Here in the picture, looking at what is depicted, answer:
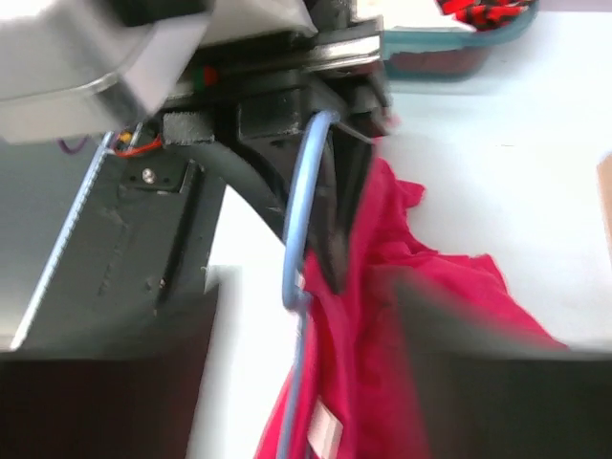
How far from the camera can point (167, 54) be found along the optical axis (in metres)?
0.070

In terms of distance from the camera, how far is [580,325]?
1.093 feet

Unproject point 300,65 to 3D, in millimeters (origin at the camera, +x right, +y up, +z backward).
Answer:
(-3, 47, -105)

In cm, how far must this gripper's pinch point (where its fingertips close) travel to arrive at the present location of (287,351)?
21.1

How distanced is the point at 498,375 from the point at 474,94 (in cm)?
46.8

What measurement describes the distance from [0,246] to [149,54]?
0.459m

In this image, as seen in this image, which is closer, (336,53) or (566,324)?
(336,53)

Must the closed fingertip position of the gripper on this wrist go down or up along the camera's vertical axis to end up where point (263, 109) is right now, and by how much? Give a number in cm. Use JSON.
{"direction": "up", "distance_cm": 5.2}

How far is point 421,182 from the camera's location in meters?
0.407

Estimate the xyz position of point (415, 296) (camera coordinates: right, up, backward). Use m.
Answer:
(0.035, -0.022, -0.126)

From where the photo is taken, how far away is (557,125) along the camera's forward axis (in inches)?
16.99

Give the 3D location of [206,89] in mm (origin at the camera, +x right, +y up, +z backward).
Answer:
(-31, 43, -112)

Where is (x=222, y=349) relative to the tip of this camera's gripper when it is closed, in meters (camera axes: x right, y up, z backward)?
(-0.080, -0.091, -0.194)

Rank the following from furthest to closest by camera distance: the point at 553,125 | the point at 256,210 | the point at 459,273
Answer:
the point at 553,125 → the point at 459,273 → the point at 256,210

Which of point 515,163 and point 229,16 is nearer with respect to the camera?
point 229,16

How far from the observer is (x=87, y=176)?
0.437 metres

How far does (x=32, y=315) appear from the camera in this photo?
0.364 metres

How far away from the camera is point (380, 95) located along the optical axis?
6.07 inches

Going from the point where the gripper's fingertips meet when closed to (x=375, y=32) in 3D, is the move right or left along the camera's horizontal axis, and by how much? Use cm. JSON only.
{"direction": "right", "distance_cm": 1.9}

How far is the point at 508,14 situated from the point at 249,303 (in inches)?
15.83

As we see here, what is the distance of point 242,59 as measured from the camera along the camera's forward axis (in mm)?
108

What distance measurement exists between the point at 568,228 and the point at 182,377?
15.87 inches

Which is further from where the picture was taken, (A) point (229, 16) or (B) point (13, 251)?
(B) point (13, 251)

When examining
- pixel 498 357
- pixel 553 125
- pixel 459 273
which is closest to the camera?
pixel 498 357

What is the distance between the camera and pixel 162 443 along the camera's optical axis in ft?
0.310

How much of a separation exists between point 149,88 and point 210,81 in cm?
4.3

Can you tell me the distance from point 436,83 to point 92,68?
0.479 m
